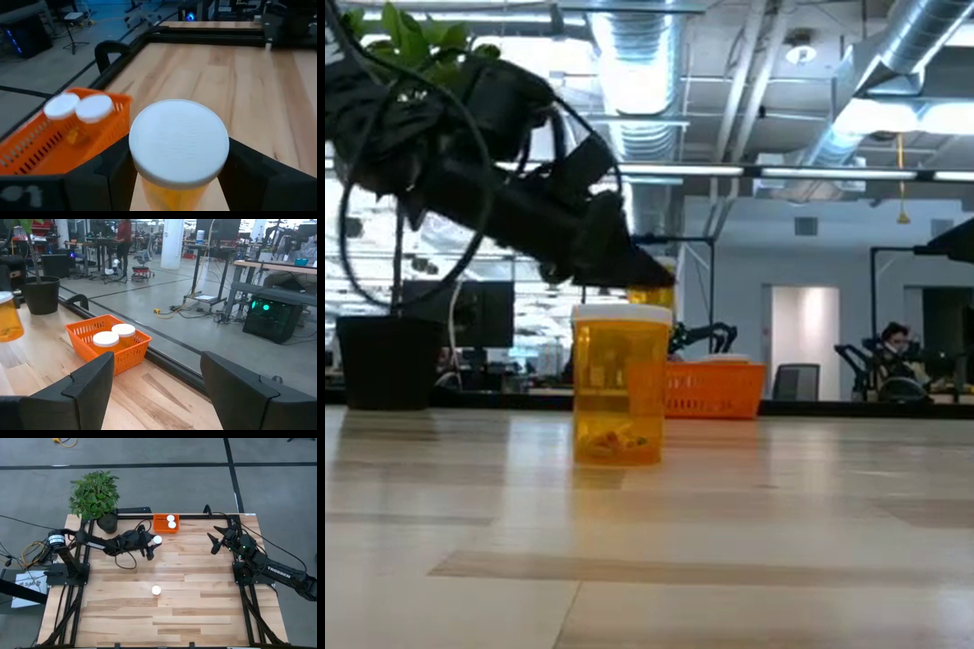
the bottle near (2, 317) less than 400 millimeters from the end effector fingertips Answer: Yes
